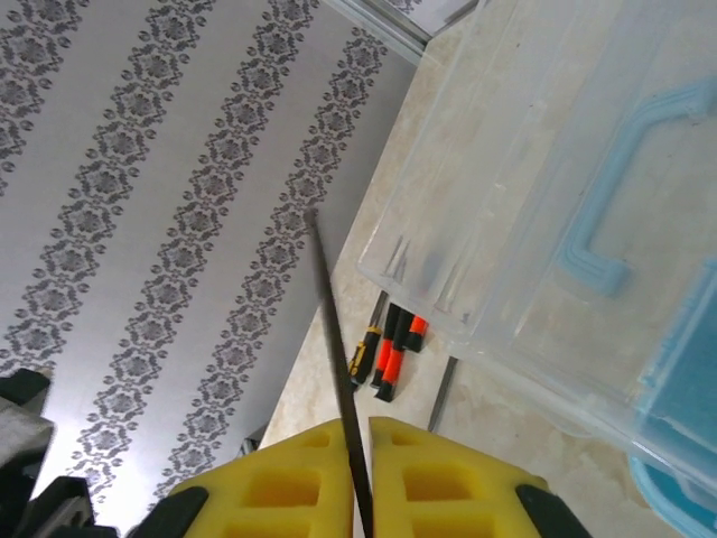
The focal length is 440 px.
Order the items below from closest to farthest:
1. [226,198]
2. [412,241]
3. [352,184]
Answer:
[412,241] → [226,198] → [352,184]

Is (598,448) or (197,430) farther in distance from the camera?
(197,430)

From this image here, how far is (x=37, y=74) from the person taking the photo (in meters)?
0.57

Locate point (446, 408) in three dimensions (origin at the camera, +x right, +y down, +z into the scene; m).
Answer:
(0.068, 0.105, 0.342)

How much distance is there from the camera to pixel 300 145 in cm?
70.6

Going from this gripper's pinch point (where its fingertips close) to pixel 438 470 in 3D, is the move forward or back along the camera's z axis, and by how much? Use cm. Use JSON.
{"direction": "back", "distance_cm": 2.3}

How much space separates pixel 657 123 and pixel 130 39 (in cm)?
64.0

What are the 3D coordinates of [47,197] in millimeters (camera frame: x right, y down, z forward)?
(-418, -102, 586)

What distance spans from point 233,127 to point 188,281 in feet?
0.80

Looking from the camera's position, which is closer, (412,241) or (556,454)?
(556,454)

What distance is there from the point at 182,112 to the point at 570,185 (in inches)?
21.54

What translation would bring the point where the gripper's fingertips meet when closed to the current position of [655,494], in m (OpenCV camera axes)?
(0.093, 0.034, 0.044)

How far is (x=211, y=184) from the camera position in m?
0.66

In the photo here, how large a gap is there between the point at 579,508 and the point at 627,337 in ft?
0.30

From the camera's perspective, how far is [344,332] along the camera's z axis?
0.55 meters

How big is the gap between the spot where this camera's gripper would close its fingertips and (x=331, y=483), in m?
0.03

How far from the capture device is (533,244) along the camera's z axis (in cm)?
32.5

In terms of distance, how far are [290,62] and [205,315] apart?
1.366 feet

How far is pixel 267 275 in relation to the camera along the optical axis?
0.71 meters

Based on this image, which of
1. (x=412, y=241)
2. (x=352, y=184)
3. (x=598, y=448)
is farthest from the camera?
(x=352, y=184)

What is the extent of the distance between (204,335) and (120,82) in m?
0.38

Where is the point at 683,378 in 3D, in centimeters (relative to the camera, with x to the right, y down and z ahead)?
(10.9, 3.5, 14.6)

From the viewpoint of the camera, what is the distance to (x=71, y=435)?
0.63 meters

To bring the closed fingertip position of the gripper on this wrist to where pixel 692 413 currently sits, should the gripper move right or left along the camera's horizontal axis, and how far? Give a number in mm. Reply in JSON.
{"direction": "right", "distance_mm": 110}

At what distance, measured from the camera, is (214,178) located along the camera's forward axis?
26.16 inches

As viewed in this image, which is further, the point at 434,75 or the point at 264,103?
the point at 264,103

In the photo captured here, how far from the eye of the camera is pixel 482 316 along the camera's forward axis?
1.109 ft
